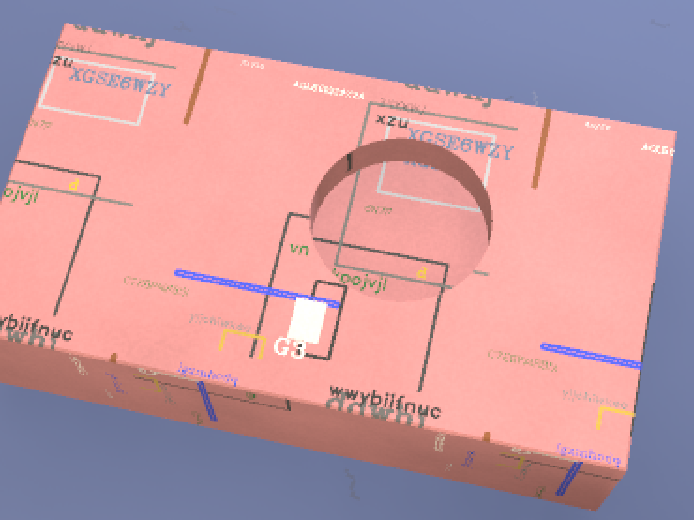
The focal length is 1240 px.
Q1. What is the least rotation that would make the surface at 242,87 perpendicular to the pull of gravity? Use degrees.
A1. 0

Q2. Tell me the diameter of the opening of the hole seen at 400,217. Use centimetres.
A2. 3.6

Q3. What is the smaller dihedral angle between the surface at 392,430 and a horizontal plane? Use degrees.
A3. 89

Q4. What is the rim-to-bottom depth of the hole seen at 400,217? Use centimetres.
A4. 1.0

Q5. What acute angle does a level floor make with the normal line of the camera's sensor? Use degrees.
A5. 65

